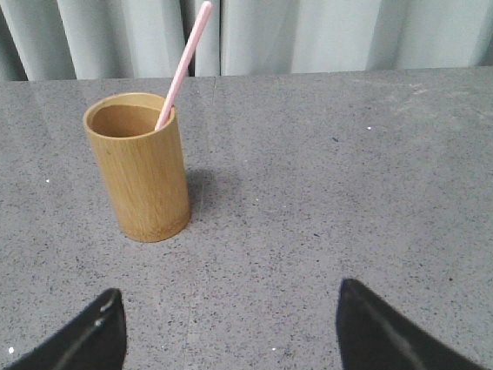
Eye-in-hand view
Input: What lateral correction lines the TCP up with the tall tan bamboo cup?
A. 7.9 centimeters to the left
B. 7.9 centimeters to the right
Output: A
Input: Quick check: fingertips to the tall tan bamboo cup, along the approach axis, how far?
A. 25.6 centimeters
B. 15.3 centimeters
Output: A
